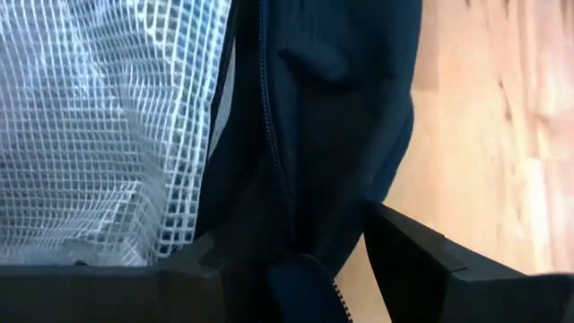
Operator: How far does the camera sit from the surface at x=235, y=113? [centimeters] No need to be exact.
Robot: 13 centimeters
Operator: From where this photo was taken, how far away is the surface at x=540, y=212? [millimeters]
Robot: 142 millimeters
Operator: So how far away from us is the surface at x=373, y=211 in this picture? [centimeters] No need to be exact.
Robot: 9 centimeters
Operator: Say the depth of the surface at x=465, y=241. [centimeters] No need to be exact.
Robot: 14 centimeters
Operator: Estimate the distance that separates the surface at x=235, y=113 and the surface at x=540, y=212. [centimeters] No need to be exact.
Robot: 16 centimeters
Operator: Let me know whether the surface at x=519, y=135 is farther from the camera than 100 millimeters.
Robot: Yes
